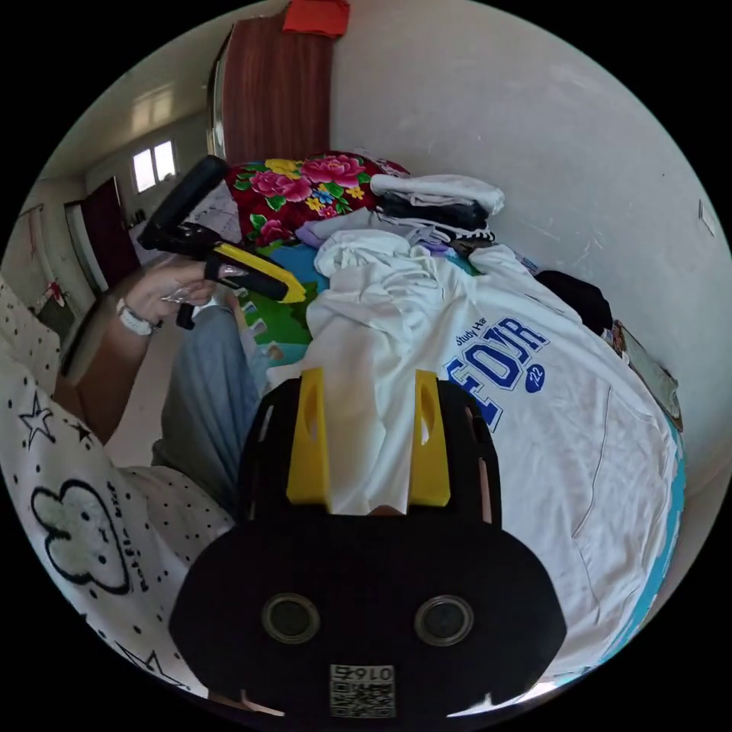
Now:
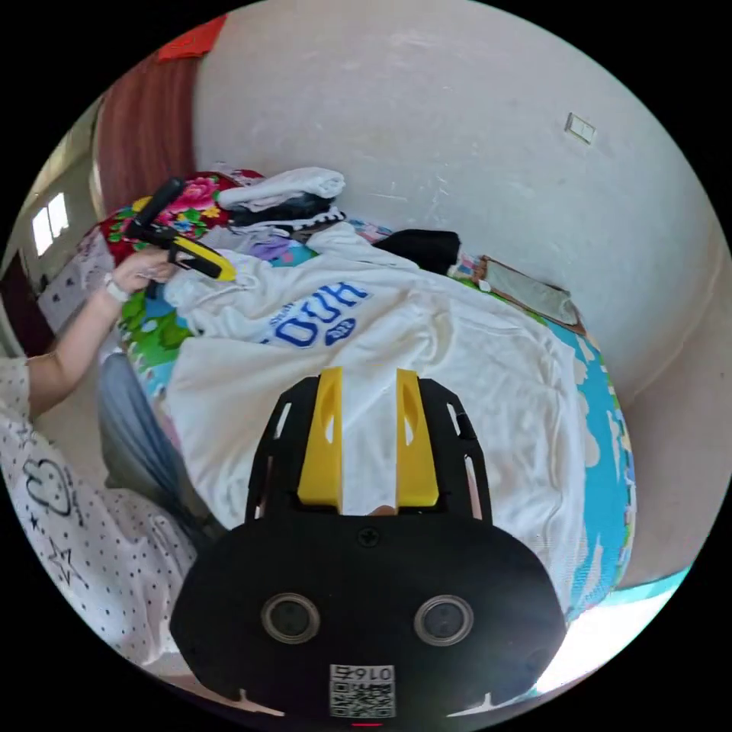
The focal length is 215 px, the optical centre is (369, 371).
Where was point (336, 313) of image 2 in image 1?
[524, 353]
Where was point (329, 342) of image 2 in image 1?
[526, 388]
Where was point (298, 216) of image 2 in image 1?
[462, 224]
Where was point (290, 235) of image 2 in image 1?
[450, 242]
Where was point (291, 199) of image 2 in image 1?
[459, 204]
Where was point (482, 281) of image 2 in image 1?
[623, 352]
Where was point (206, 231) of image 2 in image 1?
[348, 210]
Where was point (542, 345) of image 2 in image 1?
[663, 437]
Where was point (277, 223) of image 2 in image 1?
[438, 224]
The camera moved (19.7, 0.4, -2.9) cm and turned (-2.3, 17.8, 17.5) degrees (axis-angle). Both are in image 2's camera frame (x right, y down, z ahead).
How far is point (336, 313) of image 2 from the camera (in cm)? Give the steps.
Match in image 1: (524, 353)
Lens distortion: too large to triangulate
Estimated depth ≈ 39.9 cm
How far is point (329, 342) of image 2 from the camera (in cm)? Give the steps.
Match in image 1: (526, 388)
Lens distortion: too large to triangulate
Estimated depth ≈ 34.7 cm
